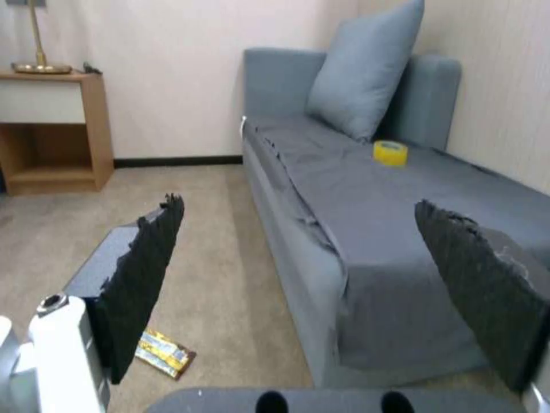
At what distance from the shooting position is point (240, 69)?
1.822m

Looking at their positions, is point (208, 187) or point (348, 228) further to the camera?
point (208, 187)

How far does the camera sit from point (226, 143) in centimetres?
192.8

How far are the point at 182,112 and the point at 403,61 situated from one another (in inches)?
51.38

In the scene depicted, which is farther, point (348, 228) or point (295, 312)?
point (295, 312)

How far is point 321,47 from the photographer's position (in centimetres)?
190.5

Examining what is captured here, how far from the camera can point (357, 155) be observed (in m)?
1.056

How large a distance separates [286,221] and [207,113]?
132.1cm

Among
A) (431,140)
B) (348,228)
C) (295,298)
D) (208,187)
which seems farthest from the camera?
(208,187)

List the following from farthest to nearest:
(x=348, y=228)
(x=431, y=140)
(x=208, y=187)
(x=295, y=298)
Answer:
(x=208, y=187)
(x=431, y=140)
(x=295, y=298)
(x=348, y=228)

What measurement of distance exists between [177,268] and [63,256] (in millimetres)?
434

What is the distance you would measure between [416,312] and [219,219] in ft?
3.178

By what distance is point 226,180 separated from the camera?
5.638 feet

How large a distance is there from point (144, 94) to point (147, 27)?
29.0 cm

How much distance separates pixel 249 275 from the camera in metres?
1.035

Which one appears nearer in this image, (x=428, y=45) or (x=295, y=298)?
(x=295, y=298)

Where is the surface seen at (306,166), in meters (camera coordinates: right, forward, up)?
(0.095, 0.903, 0.098)

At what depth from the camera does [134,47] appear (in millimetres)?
1650

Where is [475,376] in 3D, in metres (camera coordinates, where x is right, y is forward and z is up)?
(0.504, 0.709, -0.323)

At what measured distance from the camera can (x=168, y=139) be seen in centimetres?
182.7

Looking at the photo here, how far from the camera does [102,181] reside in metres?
1.565

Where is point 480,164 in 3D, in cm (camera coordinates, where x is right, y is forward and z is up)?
(79.1, 108.1, 12.3)

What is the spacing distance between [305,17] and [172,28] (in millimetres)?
844
